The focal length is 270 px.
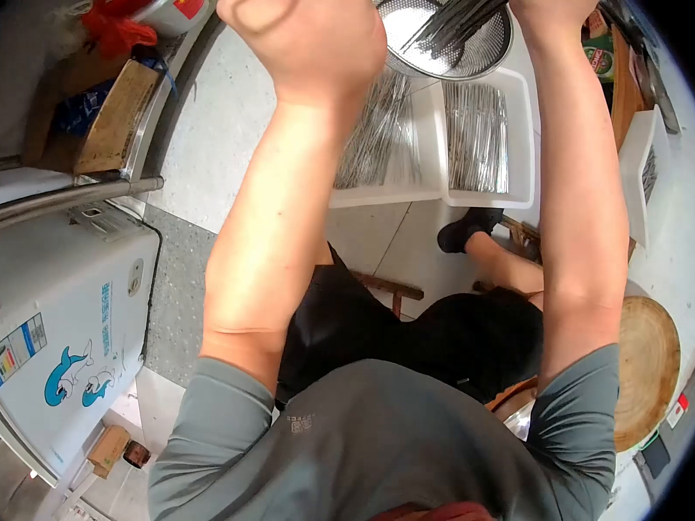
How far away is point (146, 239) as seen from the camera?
2.102ft

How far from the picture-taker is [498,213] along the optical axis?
0.728 m

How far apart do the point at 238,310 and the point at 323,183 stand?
0.390ft

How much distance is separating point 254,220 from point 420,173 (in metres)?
0.646

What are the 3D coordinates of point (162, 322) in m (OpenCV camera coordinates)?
(-0.711, 0.239, 0.834)

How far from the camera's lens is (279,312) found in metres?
0.229

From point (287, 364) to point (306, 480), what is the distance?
0.207 metres

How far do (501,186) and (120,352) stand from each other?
1.376m

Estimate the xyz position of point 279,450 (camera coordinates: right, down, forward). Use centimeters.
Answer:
(-5.0, 15.2, 17.0)

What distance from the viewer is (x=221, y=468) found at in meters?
0.141

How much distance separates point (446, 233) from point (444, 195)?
15.9cm

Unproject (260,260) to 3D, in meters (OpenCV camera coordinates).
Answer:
(-0.061, 0.000, 0.181)

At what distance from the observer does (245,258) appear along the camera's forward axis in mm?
181

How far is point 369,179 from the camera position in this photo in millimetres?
715

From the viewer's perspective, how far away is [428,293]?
0.831 meters

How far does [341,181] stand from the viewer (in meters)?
0.708

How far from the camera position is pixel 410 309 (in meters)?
0.804
